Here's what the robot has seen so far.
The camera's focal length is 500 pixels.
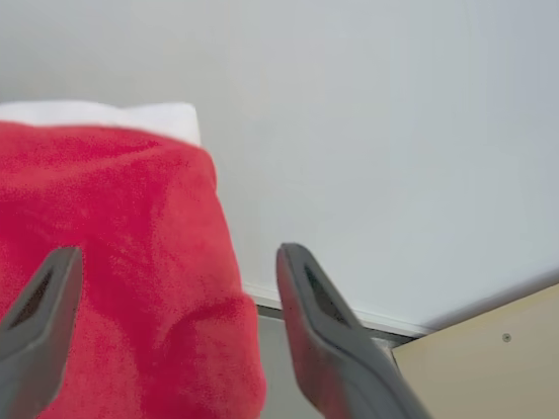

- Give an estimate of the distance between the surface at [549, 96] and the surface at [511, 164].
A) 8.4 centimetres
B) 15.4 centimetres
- A)
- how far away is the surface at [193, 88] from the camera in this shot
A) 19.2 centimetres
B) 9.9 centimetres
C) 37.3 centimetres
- C)
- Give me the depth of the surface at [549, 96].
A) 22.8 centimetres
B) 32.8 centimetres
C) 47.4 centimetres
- C)
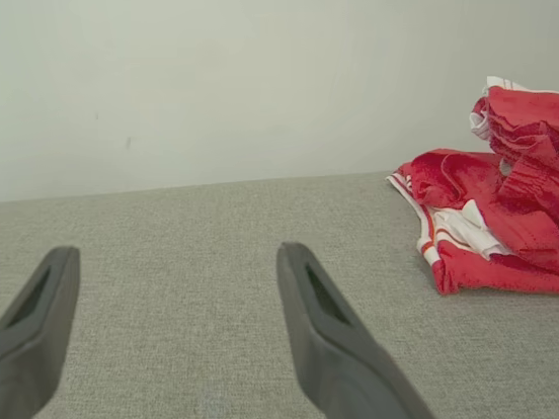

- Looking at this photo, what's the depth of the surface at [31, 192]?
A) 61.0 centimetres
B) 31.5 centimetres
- A)
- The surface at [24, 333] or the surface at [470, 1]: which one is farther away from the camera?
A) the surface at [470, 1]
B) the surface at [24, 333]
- A)
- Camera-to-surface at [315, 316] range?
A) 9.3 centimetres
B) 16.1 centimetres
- A)
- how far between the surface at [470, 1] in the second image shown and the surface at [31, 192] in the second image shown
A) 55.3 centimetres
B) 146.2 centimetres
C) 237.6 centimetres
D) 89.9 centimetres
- A)
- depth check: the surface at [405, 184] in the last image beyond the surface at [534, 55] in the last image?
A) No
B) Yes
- A)
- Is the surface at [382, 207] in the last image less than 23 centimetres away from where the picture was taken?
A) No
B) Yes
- A)
